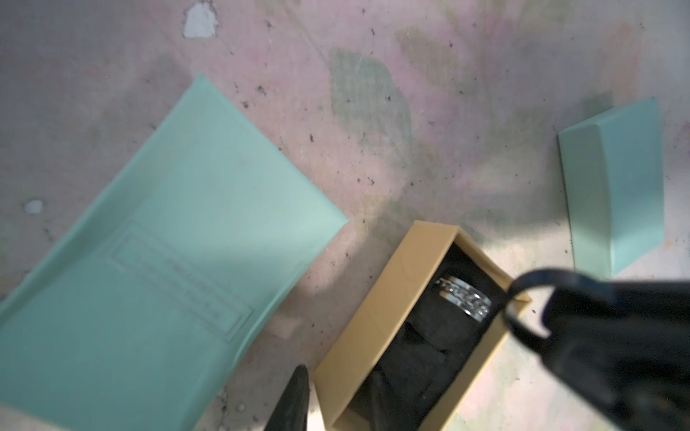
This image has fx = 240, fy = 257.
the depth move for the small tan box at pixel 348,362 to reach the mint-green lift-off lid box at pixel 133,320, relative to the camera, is closer
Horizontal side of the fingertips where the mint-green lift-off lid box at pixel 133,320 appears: left
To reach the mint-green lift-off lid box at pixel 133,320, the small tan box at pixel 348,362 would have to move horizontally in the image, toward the left.
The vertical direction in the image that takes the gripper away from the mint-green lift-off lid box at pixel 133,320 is down.
